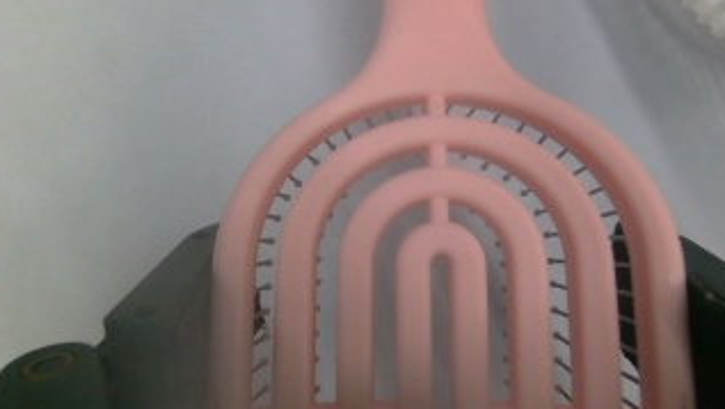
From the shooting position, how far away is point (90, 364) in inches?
2.42

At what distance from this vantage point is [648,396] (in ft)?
0.22

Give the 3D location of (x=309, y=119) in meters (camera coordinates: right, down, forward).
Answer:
(-0.008, -0.013, 0.079)

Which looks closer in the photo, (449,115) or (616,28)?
(449,115)

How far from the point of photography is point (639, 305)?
0.07 m

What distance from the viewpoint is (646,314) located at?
0.227ft

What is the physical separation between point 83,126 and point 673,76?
0.17 m

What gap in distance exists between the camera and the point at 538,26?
0.15 meters

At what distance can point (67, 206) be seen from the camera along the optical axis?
13.9 centimetres

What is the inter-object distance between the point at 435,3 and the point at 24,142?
4.83 inches

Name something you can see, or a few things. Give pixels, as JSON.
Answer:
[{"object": "hairbrush", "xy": [437, 286]}]

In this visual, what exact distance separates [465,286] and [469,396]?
1.4 cm

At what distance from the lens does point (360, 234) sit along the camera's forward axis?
7.1 cm

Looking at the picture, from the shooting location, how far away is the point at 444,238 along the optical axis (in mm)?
70

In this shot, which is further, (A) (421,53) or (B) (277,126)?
(B) (277,126)

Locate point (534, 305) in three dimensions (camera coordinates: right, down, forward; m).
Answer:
(0.023, 0.014, 0.067)

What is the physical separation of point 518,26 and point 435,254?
10.3 cm
